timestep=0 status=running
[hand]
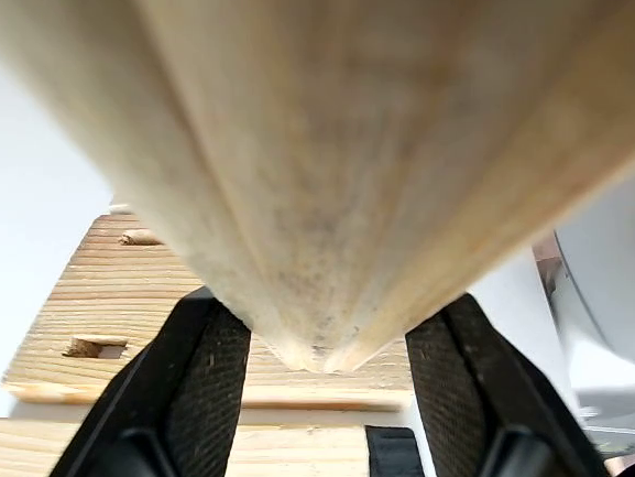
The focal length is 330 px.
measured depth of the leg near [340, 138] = 4 cm
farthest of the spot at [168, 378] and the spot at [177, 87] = The spot at [168, 378]
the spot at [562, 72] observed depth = 3 cm
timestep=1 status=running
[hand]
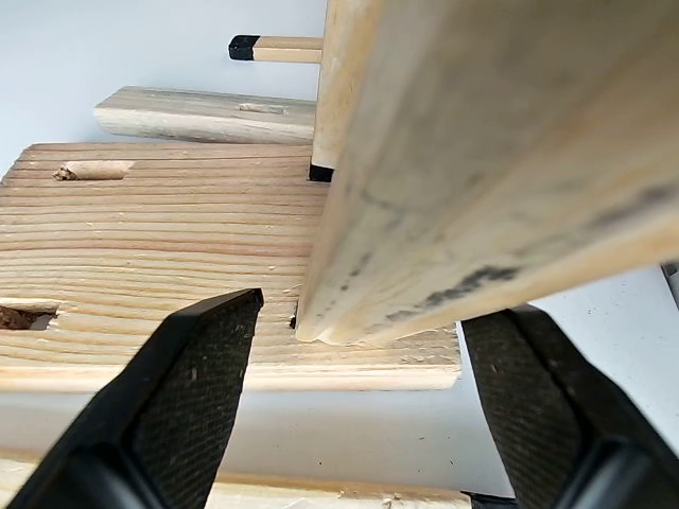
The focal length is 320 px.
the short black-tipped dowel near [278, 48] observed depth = 27 cm
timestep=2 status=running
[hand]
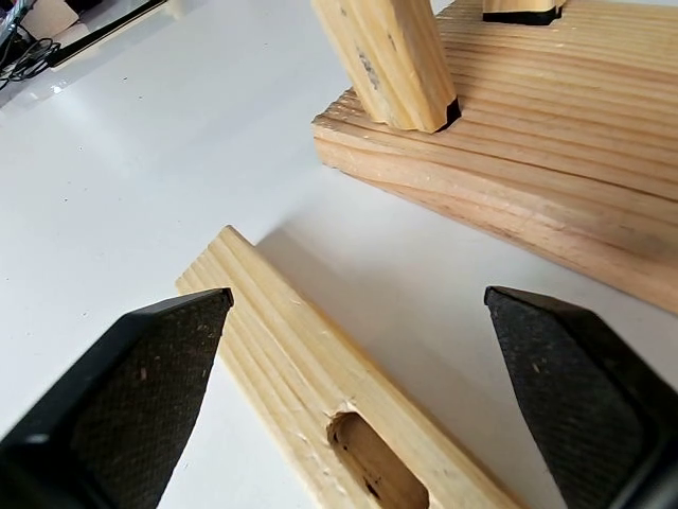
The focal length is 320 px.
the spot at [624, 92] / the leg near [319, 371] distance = 16 cm
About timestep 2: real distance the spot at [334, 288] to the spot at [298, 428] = 6 cm
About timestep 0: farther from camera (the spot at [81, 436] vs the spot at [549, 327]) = The spot at [549, 327]
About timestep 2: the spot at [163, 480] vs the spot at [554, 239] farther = The spot at [554, 239]
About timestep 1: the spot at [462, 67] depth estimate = 4 cm
